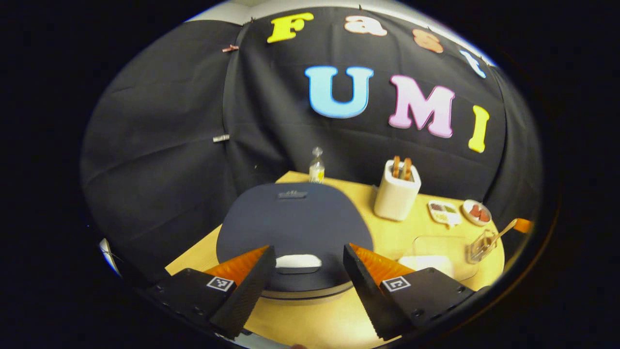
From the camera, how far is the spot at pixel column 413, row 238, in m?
Its depth is about 0.372m.

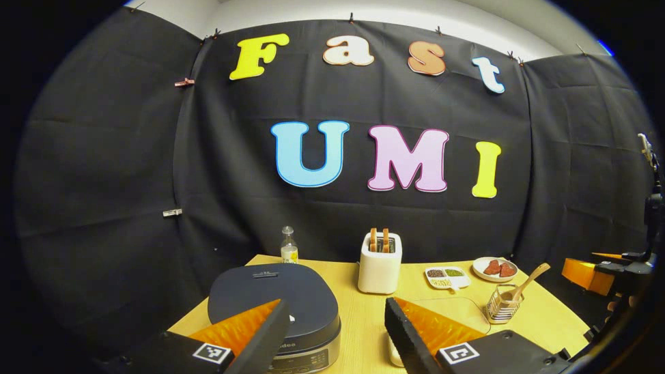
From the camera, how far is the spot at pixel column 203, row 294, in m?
Its depth is about 0.849m.

